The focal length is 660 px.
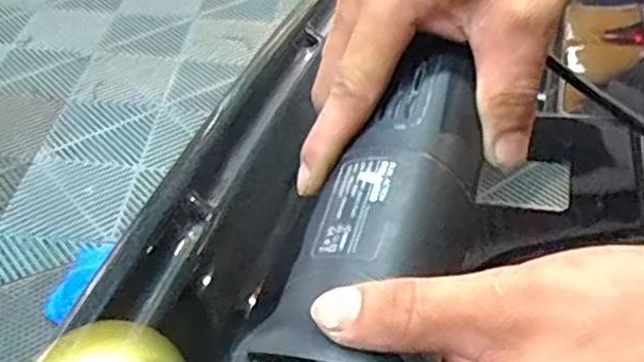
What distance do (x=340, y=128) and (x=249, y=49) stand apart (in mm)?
1290

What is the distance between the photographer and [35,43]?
4.602 feet

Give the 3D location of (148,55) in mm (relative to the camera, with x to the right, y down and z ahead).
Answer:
(-371, -269, 1407)

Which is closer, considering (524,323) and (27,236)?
(524,323)

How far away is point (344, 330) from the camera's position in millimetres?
215

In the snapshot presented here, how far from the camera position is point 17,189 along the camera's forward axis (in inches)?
41.87

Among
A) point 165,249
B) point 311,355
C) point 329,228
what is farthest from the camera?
point 165,249

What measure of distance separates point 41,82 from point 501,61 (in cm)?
120.3

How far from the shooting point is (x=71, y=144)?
1.17 m

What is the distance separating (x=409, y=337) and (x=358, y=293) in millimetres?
23

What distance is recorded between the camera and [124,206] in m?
1.06

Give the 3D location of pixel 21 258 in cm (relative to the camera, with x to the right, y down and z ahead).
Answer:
(-45.9, 11.8, 95.8)

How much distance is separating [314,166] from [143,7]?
139.5cm

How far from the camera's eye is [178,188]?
0.40 meters

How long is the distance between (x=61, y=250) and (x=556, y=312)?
91.7 centimetres

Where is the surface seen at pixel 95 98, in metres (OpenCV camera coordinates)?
(-0.447, -0.164, 1.279)

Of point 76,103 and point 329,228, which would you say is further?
point 76,103

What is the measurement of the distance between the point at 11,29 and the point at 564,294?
150.6cm

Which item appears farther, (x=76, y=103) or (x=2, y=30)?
(x=2, y=30)

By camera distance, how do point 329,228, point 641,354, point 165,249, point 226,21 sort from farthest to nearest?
point 226,21 → point 165,249 → point 329,228 → point 641,354

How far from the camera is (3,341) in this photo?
0.84 meters

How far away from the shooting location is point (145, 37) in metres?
1.46

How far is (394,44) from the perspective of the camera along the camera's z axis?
11.15 inches
